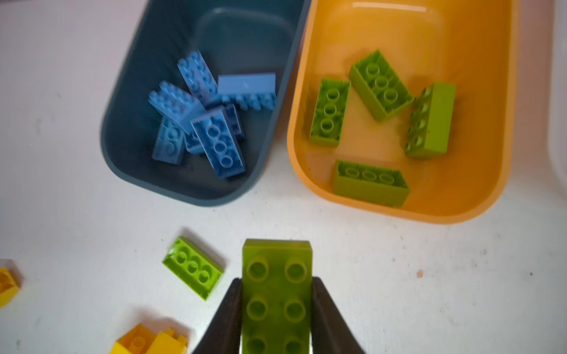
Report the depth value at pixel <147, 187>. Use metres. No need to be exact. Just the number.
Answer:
0.18
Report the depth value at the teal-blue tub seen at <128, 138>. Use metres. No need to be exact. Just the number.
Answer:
0.21
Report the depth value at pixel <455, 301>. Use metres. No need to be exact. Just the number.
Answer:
0.19
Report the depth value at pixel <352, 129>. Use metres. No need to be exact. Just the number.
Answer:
0.22
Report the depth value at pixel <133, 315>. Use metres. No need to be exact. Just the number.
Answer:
0.23
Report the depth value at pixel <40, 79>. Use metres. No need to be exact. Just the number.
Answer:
0.29
